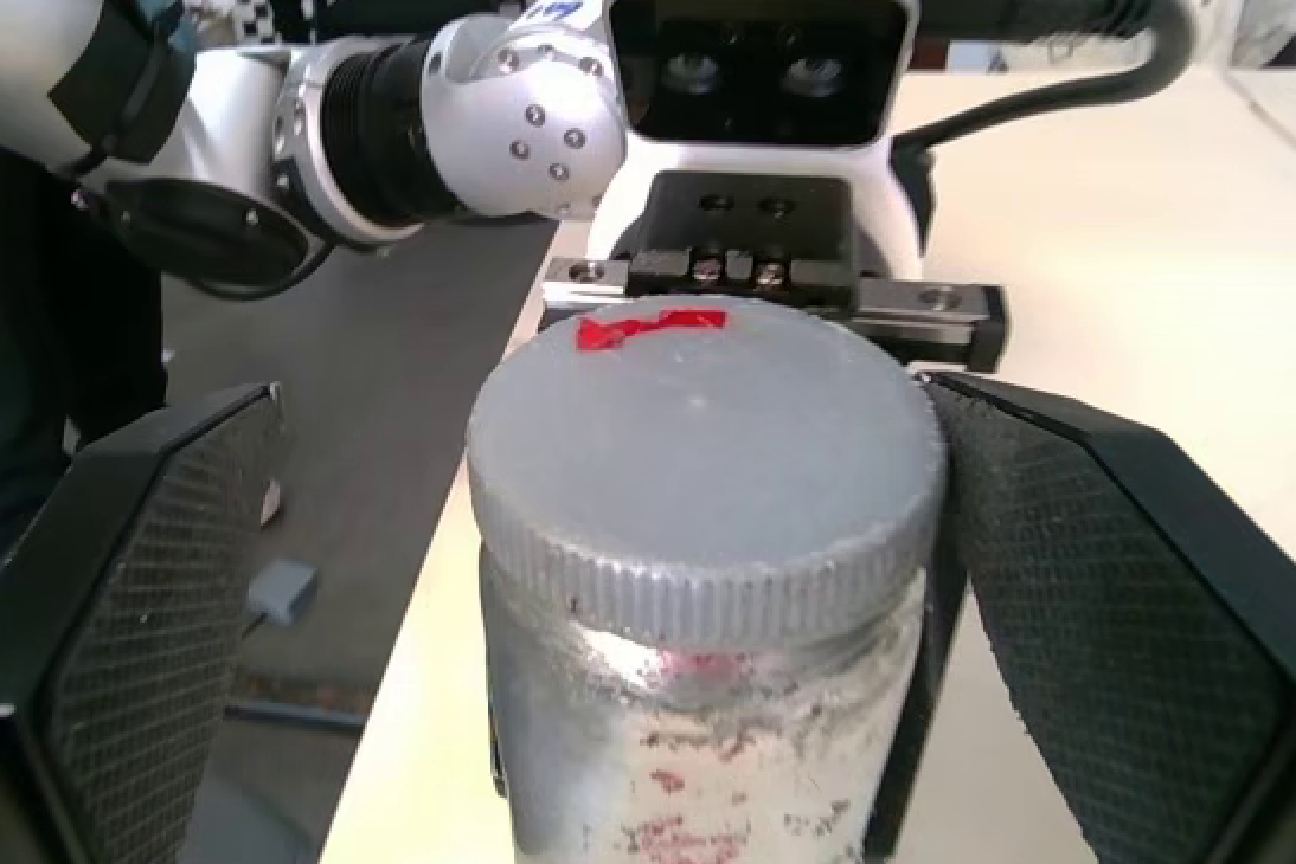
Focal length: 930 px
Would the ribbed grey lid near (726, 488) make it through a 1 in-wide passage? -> no
